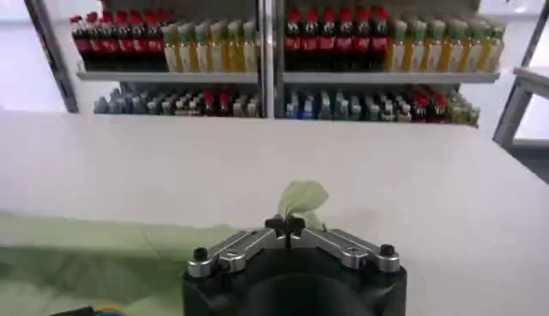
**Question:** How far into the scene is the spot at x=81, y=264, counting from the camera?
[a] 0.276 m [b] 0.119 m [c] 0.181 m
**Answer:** a

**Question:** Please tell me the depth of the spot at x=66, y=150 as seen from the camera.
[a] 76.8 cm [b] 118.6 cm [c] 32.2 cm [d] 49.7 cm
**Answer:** d

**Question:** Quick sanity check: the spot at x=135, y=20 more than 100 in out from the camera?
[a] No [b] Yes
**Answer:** a

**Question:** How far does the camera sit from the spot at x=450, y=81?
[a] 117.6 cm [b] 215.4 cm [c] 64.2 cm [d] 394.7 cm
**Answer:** a

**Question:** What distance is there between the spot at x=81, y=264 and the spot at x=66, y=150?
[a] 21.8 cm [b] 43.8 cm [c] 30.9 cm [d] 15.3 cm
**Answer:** c

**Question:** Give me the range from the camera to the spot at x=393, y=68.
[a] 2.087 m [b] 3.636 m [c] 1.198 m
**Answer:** c

